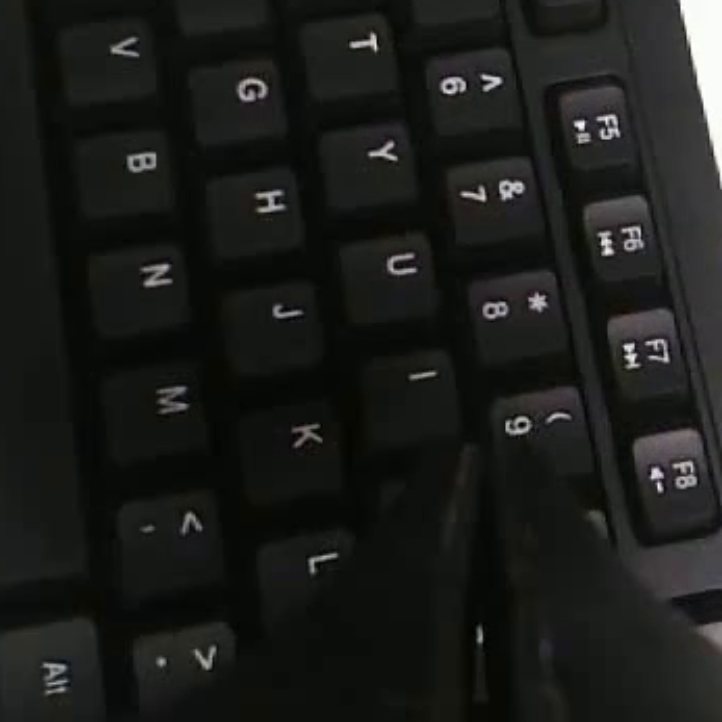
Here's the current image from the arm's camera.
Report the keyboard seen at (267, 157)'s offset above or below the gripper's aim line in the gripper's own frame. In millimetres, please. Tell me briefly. The gripper should go 34 millimetres up.
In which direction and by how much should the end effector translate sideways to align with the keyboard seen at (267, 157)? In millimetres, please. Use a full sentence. To be in line with the keyboard seen at (267, 157), the fingertips should slide 34 millimetres left.
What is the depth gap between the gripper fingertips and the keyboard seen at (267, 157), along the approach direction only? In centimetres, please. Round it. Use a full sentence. The remaining forward travel before the fingers are even with the keyboard seen at (267, 157) is 6 centimetres.
